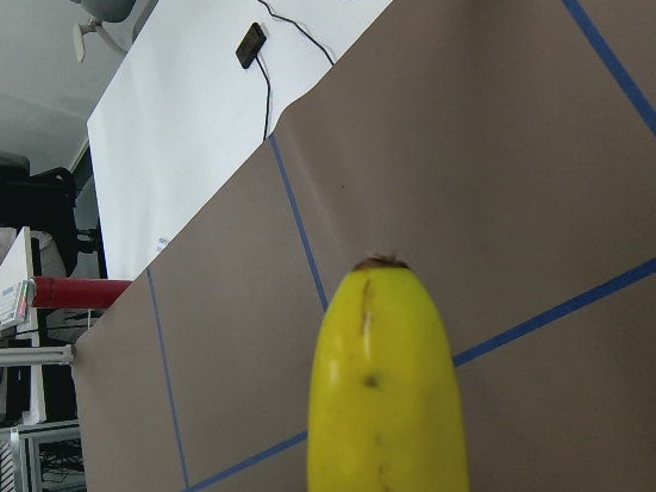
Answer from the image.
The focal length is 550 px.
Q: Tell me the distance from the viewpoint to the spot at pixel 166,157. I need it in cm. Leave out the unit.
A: 125.9
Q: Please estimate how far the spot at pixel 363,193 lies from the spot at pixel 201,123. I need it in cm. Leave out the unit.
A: 62.8
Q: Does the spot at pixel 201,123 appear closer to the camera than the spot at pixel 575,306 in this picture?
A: No
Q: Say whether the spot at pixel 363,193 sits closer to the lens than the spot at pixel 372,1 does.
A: Yes
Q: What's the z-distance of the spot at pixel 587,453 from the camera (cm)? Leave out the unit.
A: 44.1
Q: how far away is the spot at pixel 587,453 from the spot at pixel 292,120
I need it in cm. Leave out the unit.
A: 53.1
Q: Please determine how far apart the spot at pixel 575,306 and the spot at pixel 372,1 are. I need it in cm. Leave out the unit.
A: 56.9
